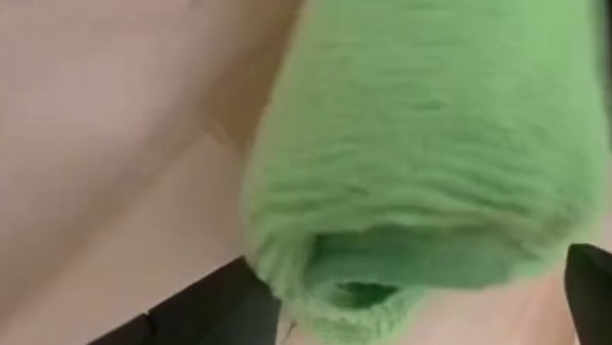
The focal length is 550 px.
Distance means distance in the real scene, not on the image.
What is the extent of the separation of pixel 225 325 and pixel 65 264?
54 mm

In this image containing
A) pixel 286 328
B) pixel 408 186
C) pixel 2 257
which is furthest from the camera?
pixel 286 328

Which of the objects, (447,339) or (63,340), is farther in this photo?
(447,339)

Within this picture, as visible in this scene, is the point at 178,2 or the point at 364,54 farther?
the point at 178,2

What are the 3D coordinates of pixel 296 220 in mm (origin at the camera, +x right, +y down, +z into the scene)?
(-1, 8, 97)

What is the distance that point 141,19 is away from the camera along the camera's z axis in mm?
124

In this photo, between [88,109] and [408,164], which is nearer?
[408,164]

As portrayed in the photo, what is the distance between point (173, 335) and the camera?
0.071 meters

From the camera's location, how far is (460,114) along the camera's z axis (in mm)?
90

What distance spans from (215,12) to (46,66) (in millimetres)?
37

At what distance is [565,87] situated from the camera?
3.62 inches

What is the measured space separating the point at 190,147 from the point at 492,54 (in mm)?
70

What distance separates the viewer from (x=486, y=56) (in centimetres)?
9.1

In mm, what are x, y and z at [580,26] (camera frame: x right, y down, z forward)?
(52, -28, 98)

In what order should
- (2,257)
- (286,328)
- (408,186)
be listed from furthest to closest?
(286,328) > (2,257) > (408,186)

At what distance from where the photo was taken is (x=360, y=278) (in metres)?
0.099

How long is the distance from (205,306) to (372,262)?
0.031 metres

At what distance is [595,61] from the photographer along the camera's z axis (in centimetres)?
10.0

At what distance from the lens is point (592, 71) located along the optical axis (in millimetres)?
98

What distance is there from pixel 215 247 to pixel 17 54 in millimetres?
55

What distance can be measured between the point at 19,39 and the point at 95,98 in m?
0.017

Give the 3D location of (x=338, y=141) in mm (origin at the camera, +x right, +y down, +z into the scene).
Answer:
(6, -5, 95)

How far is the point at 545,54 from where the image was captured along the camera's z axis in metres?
0.092
